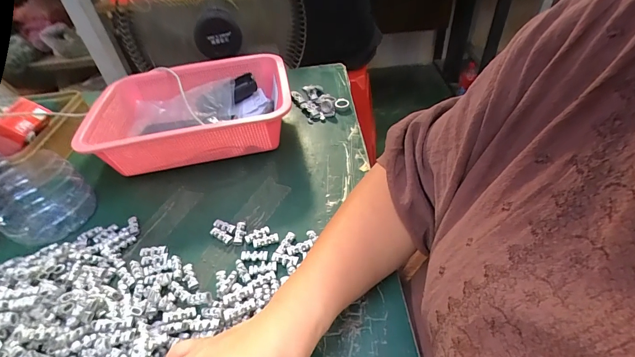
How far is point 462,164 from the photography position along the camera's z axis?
238mm

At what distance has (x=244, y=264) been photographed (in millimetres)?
359

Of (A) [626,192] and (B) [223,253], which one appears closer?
(A) [626,192]

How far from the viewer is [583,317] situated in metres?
0.15

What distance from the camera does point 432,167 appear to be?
0.28 meters

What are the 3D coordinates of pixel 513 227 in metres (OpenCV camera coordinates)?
(0.115, 0.029, 0.189)

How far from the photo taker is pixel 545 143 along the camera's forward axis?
0.606 feet

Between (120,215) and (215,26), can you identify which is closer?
(120,215)

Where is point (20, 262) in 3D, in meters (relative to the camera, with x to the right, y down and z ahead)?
(-0.336, 0.095, 0.366)

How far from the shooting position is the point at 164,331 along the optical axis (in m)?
0.30

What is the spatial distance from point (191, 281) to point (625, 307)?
0.34 m

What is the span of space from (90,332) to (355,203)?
0.891 feet

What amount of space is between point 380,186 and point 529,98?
150 mm

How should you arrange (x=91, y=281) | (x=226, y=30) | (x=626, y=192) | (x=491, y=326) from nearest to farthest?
1. (x=626, y=192)
2. (x=491, y=326)
3. (x=91, y=281)
4. (x=226, y=30)

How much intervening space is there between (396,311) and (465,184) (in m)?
0.15

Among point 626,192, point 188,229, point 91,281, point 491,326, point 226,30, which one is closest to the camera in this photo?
point 626,192

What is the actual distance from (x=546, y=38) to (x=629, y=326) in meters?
0.16

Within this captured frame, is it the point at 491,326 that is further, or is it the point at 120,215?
the point at 120,215

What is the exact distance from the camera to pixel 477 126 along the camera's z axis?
0.22 meters

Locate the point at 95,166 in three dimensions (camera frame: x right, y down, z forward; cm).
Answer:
(-35.4, -1.9, 51.6)

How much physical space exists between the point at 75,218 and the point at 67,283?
118 millimetres

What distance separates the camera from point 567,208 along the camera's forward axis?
17.0cm

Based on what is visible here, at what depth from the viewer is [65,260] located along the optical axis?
0.37 metres
